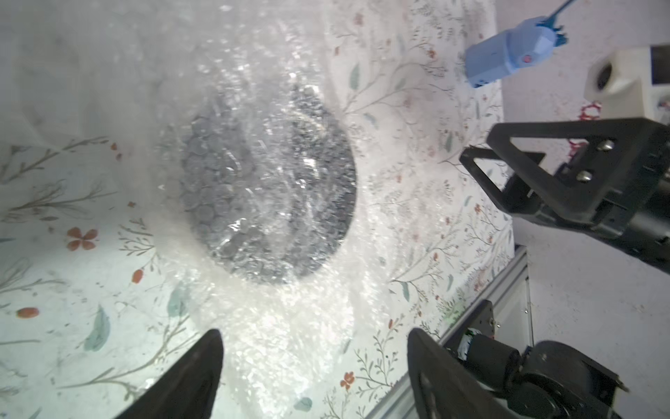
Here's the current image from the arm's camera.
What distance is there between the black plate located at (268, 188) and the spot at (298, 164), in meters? Roughly 0.033 metres.
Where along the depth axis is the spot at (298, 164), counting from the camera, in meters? Roughly 0.202 metres.
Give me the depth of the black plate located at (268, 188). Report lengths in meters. Roughly 0.189 metres.
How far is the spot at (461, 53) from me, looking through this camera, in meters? Roughly 0.341 metres.
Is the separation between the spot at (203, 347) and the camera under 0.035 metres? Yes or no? No.
